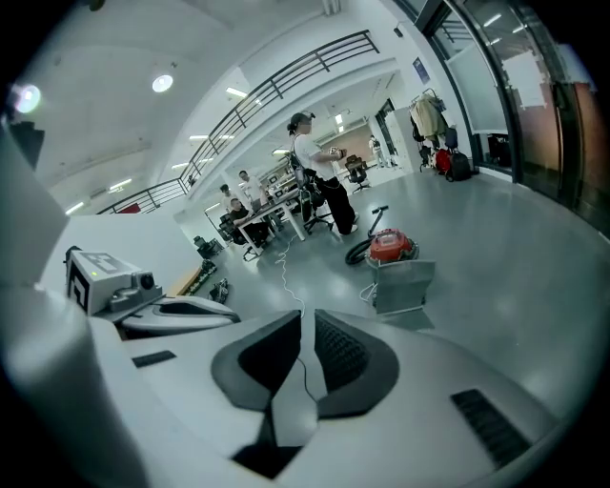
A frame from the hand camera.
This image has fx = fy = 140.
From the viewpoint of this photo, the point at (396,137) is 317 cm away.
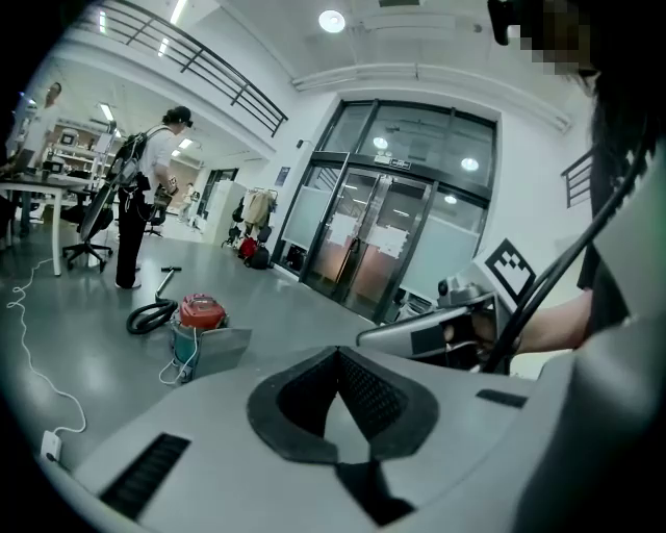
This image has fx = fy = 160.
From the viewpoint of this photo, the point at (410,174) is 227 cm away.
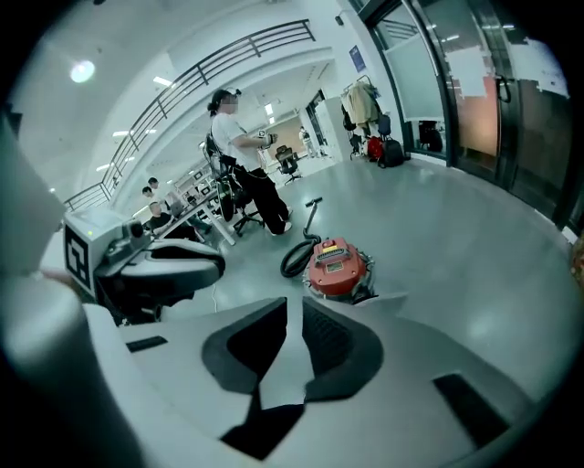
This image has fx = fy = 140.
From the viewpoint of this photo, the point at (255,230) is 207 cm away.
